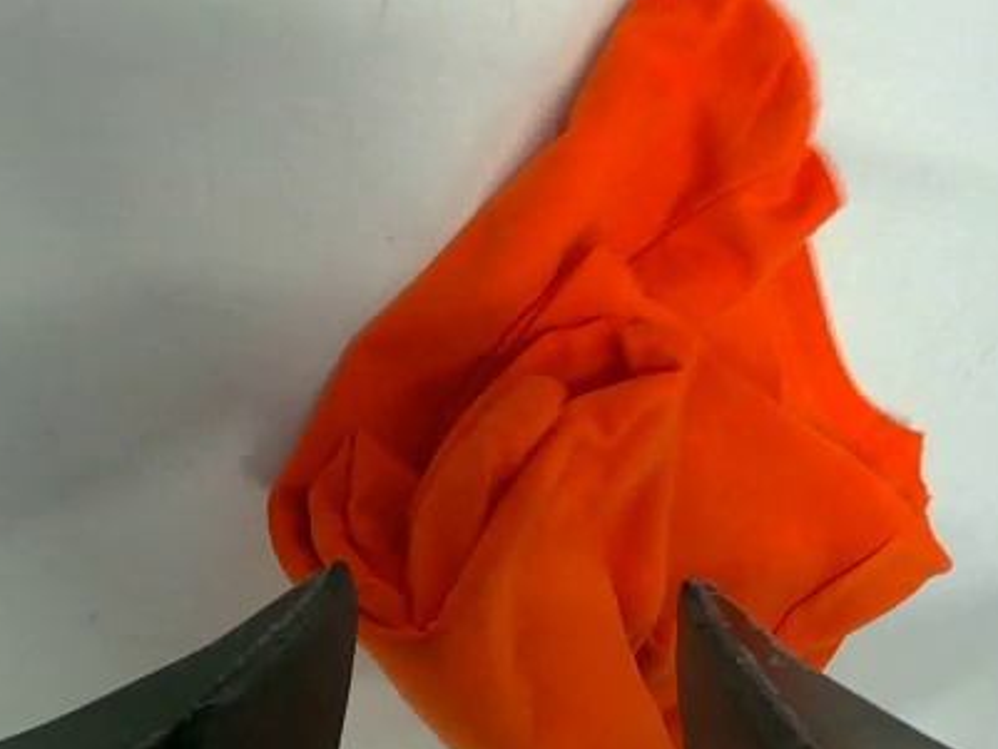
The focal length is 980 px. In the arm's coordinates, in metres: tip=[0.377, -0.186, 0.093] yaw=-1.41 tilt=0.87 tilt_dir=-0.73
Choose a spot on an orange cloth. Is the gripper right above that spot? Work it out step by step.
Orange cloth: pixel (603, 411)
Spot straight below the gripper: (265, 456)
Offset right in the picture ≈ 0.069 m
Offset up in the picture ≈ 0.003 m
Picture right, in the arm's axes = (cos(yaw), sin(yaw)) = (cos(-1.41), sin(-1.41)) = (0.160, -0.987)
Picture up, in the arm's axes = (-sin(yaw), cos(yaw)) = (0.987, 0.160)
Move = offset right × picture right + offset up × picture up = 0.069 × (0.160, -0.987) + 0.003 × (0.987, 0.160) = (0.014, -0.068) m
Target = tip + move = (0.377, -0.186) + (0.014, -0.068) = (0.391, -0.254) m
Distance to move = √(0.014² + (-0.068)²) = 0.069 m
Lined up (within 0.02 m)? 0.069 ≥ 0.02, so no
